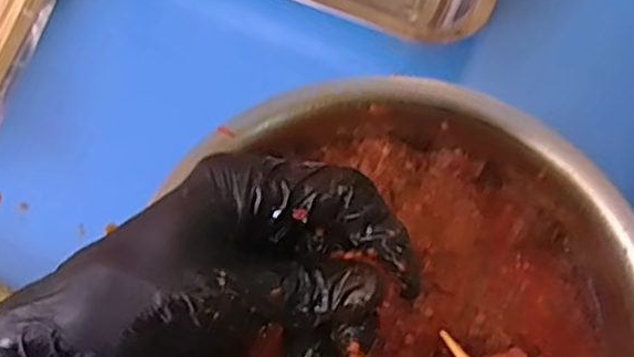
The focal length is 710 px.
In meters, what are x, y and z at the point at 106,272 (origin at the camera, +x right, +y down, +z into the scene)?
(-0.071, 0.032, 0.237)

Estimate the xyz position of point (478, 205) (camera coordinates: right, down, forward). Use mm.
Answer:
(82, 15, 368)

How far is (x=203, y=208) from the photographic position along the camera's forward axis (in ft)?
0.814

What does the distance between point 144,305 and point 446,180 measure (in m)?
0.187

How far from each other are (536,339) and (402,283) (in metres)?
0.116

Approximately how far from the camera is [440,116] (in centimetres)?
35.7

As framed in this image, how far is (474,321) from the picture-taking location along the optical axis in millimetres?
332

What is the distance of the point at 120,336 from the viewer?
23.6 cm

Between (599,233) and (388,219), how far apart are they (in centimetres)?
13.0

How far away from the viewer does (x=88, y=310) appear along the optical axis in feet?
0.769

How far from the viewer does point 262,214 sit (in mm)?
257

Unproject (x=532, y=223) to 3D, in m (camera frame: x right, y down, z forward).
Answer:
(0.108, 0.024, 0.361)

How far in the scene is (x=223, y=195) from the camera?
25.2cm

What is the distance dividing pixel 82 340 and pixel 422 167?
0.199m

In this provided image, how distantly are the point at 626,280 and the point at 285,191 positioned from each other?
169 millimetres

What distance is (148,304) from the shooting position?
9.18 inches

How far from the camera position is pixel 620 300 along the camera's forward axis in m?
0.323
